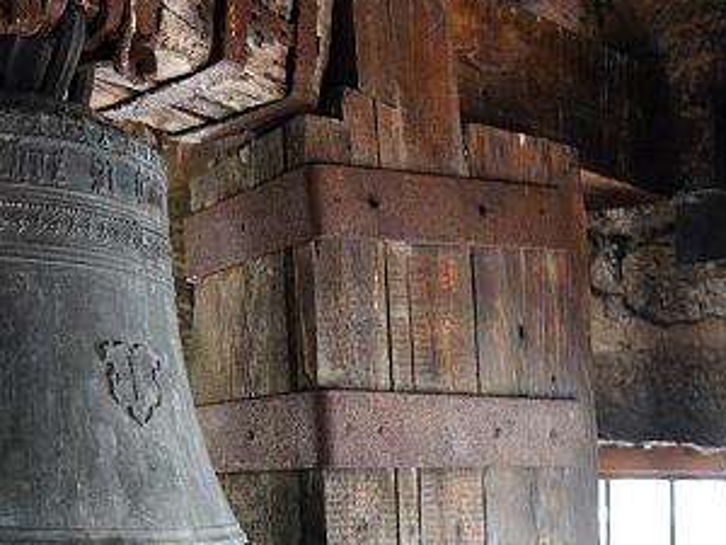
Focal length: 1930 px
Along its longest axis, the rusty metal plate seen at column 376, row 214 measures 0.75 m.
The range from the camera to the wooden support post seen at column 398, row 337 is 3.70 m.
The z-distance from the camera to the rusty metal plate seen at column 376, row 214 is 3.68 m.
